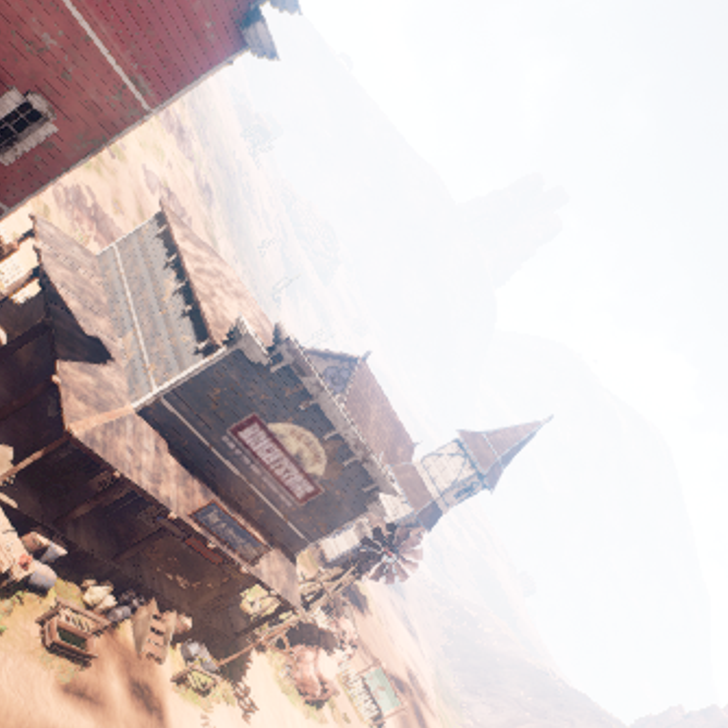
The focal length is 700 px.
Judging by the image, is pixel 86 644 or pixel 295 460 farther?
pixel 295 460

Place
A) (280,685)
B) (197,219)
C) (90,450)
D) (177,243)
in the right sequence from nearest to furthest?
1. (90,450)
2. (177,243)
3. (280,685)
4. (197,219)

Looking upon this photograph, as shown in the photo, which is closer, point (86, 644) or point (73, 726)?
point (73, 726)

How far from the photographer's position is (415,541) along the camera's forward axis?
97.0 ft

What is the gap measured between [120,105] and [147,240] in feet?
26.5

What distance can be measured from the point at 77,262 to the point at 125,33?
980 centimetres

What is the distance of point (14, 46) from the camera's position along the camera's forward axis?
43.8ft

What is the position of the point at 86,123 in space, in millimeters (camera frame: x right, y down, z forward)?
(-6045, -5044, 15733)

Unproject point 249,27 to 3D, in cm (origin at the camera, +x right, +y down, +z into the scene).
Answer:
(-248, -691, 1587)

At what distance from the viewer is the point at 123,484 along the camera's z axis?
697 inches

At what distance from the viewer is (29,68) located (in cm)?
1388

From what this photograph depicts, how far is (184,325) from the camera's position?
2004 cm

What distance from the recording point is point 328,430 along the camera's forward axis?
22.2 m

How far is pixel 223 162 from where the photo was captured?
82206 millimetres

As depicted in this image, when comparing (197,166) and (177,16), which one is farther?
(197,166)

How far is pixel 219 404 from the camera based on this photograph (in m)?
19.7

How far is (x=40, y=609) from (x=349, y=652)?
25.0 metres

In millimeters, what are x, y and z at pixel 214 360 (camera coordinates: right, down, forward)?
(-4048, 29, 18733)

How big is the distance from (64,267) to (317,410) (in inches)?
349

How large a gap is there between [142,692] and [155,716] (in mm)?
783

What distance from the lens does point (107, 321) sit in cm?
2137

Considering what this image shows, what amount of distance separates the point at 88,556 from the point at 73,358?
5641 mm

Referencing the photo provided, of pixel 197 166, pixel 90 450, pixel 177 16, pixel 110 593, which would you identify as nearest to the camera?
pixel 177 16
